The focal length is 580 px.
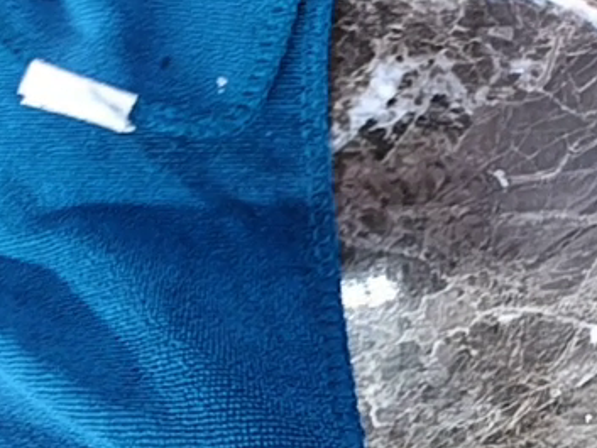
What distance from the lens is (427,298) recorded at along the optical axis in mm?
148

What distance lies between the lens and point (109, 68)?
11.5cm

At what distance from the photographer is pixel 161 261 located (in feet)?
0.411

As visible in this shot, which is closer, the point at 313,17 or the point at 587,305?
the point at 313,17

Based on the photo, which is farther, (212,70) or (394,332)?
(394,332)

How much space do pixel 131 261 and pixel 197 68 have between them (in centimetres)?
4.5

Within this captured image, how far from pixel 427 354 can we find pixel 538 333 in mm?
32

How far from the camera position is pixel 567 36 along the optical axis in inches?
4.94

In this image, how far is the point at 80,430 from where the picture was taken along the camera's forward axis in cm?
11.5

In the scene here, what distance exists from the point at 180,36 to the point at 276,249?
0.173 ft

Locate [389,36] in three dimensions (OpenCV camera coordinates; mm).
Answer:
(21, -43, 128)

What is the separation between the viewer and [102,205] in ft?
0.432

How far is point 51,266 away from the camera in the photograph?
0.130 metres

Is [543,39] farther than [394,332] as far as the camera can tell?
No

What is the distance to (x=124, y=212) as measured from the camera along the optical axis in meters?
0.131

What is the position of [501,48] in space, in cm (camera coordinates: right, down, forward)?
(4.8, -4.2, 12.8)

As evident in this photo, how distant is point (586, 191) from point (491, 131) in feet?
0.103

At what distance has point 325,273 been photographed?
130mm

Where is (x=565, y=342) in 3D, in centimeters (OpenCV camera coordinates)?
(7.6, 3.3, 15.1)

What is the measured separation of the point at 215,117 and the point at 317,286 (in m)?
0.044

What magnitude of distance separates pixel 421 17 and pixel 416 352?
0.087m
